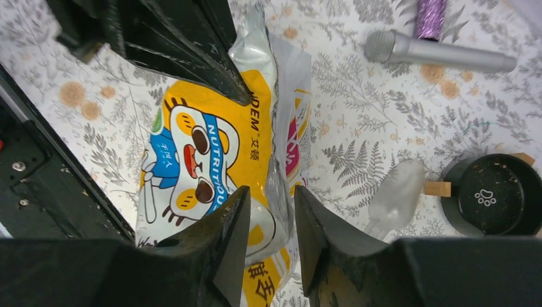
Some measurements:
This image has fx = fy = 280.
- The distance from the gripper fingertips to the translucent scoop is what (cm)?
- 31.8 centimeters
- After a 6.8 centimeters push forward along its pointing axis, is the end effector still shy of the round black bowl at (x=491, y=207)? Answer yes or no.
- Yes
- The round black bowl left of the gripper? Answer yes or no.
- No
